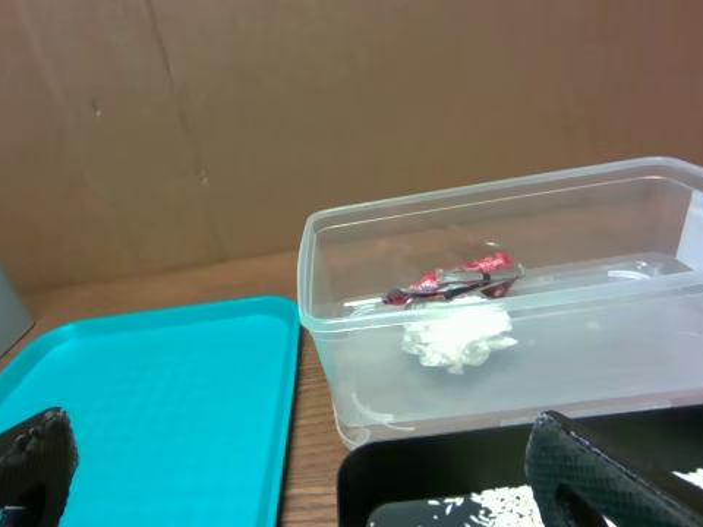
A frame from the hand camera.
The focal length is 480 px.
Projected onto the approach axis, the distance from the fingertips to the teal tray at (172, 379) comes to 27.6 cm.
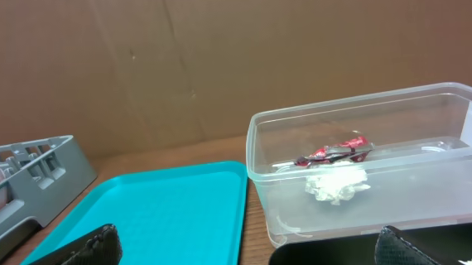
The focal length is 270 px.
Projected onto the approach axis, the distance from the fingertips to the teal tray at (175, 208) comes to 27.6 cm.
